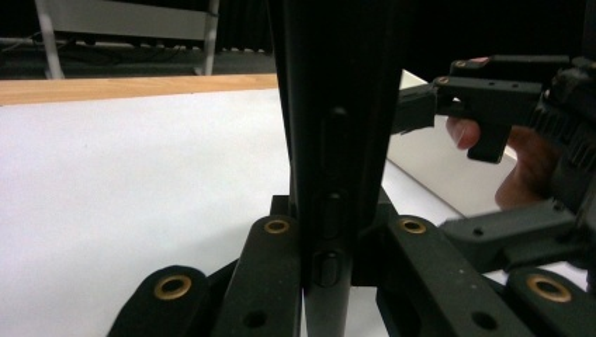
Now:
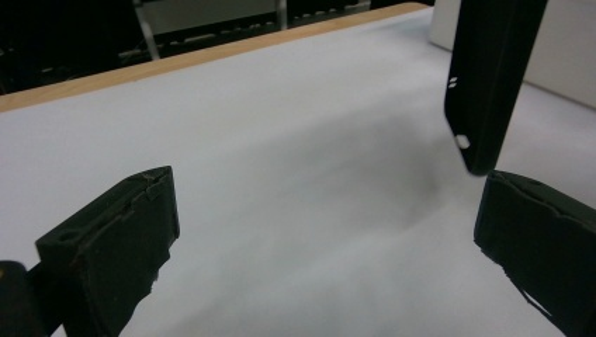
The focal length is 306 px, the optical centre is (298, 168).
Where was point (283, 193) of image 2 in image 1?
hidden
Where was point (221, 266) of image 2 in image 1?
out of view
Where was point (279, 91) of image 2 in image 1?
[183, 150]
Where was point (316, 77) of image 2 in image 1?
[226, 140]
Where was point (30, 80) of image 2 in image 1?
out of view
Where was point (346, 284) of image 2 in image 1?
out of view
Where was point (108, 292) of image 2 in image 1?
on the gripper
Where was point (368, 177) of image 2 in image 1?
hidden
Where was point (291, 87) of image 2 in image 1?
[198, 147]
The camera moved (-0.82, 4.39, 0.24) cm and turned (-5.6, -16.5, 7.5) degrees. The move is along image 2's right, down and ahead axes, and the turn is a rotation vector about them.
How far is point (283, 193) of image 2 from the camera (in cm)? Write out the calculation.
In image 1: hidden, so can't triangulate
Depth ≈ 23.3 cm
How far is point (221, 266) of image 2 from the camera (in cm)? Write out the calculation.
In image 1: out of view, so can't triangulate
Depth ≈ 18.9 cm
